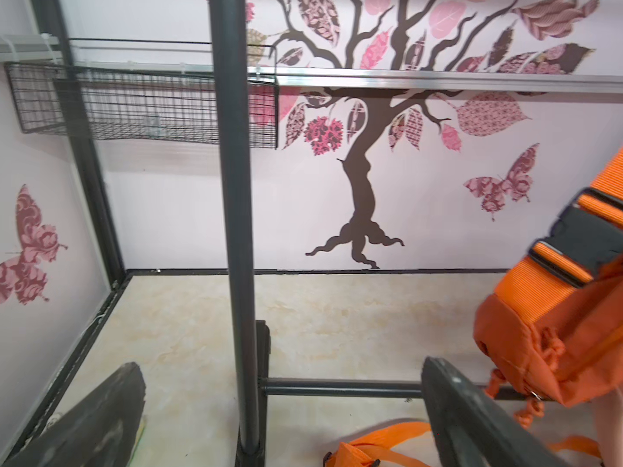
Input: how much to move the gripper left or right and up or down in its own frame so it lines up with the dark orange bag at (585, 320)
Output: Right 261 millimeters, down 100 millimeters.
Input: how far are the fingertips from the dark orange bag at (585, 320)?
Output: 305 millimeters.
